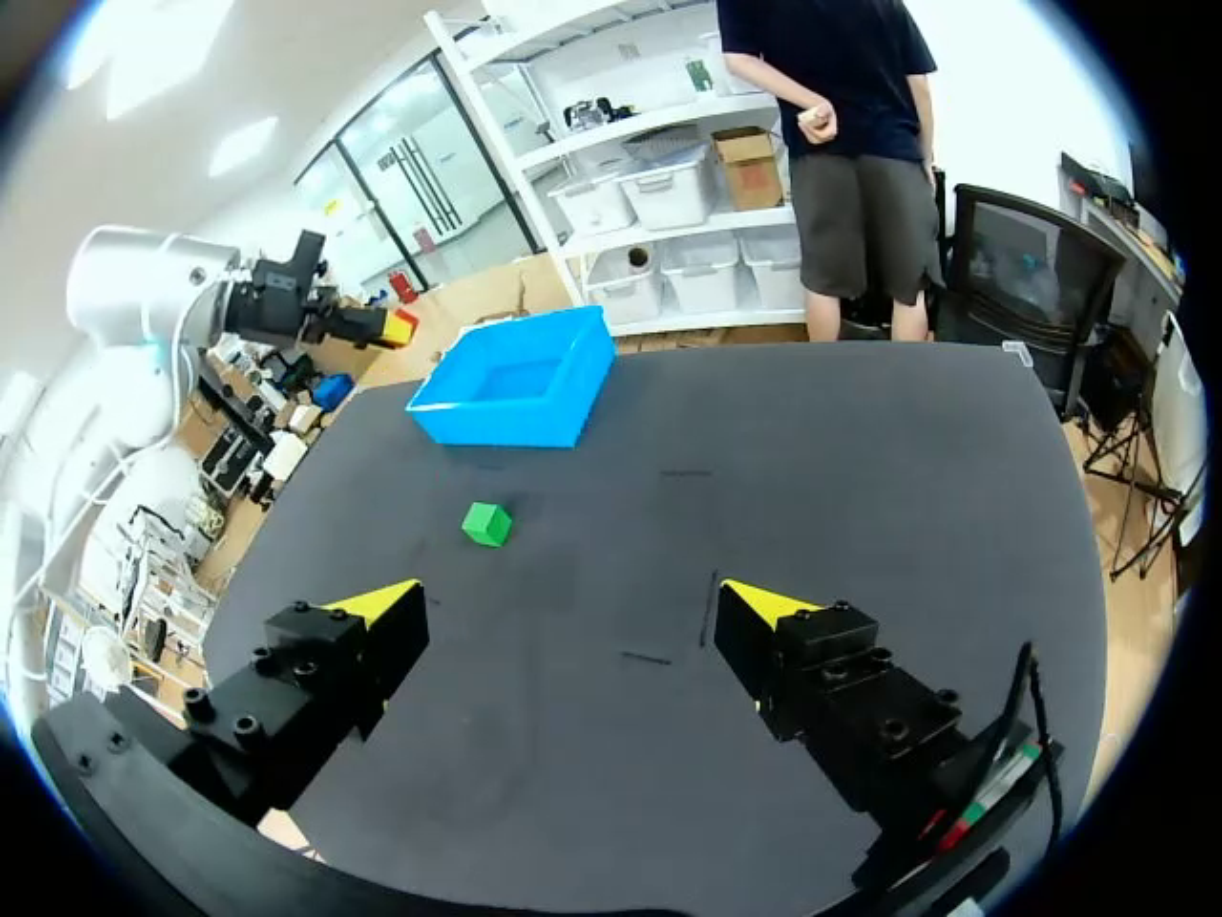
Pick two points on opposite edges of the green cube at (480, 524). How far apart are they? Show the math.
Actual size ~ 4.5 cm
Edge pixels: (462, 522), (510, 528)
Apparent size = sqrt((510 - 462)**2 + (528 - 522)**2) = 48 px
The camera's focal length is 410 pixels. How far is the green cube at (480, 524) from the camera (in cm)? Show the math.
Distance = focal length * actual size / apparent size = 410 * 4.5 / 48 = 38.4 cm
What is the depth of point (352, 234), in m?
3.462
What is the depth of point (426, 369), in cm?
243.3
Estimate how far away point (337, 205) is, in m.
3.194
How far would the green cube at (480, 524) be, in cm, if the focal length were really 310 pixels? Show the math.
Distance = focal length * actual size / apparent size = 310 * 4.5 / 48 = 29.1 cm
